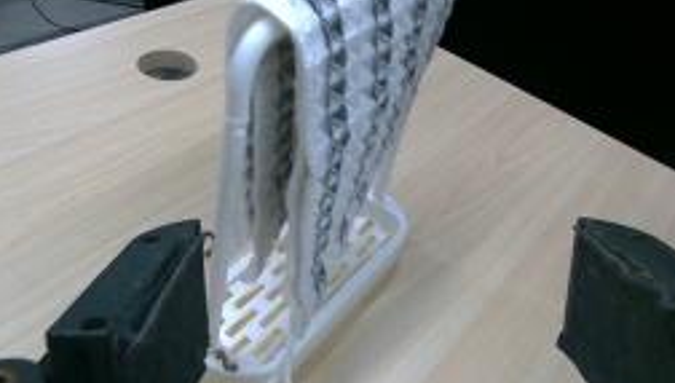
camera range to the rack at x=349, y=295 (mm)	315
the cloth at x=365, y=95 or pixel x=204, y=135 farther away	pixel x=204, y=135
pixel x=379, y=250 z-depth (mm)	344
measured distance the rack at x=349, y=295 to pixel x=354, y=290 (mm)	5
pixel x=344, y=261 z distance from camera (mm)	349
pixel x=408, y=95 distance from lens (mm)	271
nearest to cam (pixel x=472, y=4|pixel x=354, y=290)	pixel x=354, y=290
